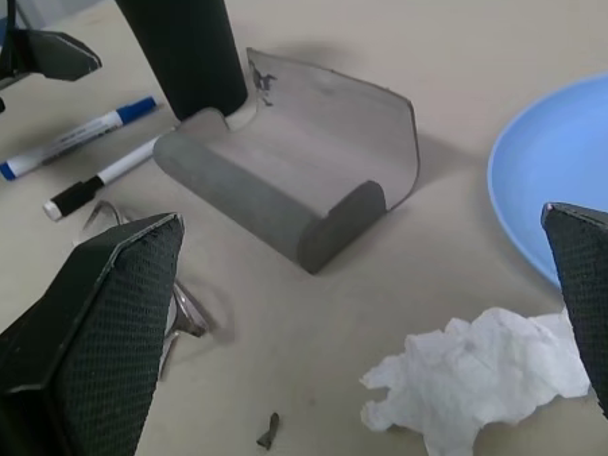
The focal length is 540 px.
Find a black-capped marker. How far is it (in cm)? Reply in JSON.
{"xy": [104, 180], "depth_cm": 36.7}
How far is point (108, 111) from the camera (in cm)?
47.1
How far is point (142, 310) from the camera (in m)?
0.080
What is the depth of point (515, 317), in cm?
18.9
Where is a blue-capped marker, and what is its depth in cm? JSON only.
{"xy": [78, 139], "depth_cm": 42.7}
